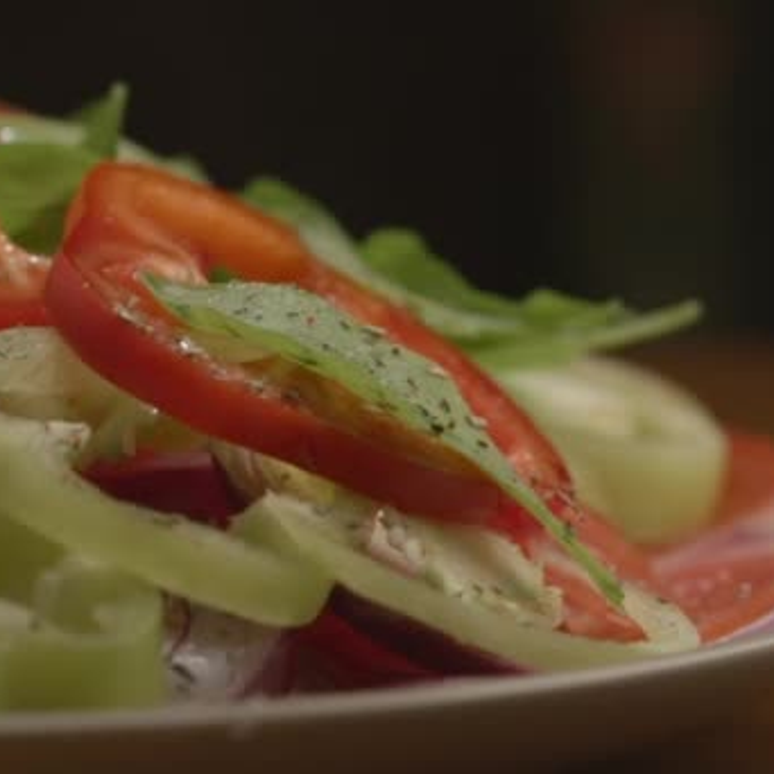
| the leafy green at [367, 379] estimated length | 2.7 inches |
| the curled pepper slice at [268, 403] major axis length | 3.2 inches |
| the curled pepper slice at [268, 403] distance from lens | 14.8 inches |
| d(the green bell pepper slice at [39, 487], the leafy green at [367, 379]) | 1.8 inches |
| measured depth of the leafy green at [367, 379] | 14.9 inches |
